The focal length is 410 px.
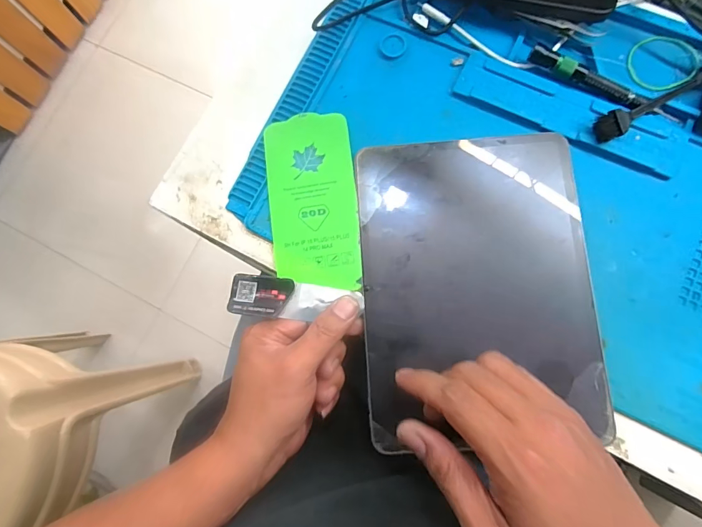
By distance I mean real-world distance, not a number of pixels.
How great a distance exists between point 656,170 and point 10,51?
4.908 ft

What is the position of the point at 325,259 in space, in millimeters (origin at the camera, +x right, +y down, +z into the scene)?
(-21, -3, 336)

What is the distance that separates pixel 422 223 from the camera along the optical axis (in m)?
0.333

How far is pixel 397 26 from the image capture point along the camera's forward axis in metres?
0.370

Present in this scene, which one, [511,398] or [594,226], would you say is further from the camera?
[594,226]

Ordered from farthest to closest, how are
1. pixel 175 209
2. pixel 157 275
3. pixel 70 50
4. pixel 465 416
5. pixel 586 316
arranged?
pixel 70 50, pixel 157 275, pixel 175 209, pixel 586 316, pixel 465 416

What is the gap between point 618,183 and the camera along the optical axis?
1.117ft

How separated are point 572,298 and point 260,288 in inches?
9.70

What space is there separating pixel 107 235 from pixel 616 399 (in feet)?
4.011

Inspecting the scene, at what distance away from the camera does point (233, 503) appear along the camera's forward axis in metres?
0.290

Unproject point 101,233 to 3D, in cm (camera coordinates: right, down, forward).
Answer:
(-70.8, -8.4, 113.4)

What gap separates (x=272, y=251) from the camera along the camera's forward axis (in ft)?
1.141

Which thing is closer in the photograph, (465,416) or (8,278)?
(465,416)

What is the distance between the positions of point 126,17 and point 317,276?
135.1 centimetres

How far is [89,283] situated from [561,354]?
119.0 cm

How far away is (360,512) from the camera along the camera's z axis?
0.897 feet

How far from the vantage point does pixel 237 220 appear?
35.2 centimetres

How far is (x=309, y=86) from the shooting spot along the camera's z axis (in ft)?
1.211

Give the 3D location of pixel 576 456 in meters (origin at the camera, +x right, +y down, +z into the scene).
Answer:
(0.113, 0.097, 0.208)

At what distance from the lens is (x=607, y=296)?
320 mm

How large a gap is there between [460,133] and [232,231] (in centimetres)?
21.5

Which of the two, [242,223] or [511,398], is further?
[242,223]

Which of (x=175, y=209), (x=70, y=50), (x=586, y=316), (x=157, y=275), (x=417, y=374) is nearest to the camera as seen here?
(x=417, y=374)
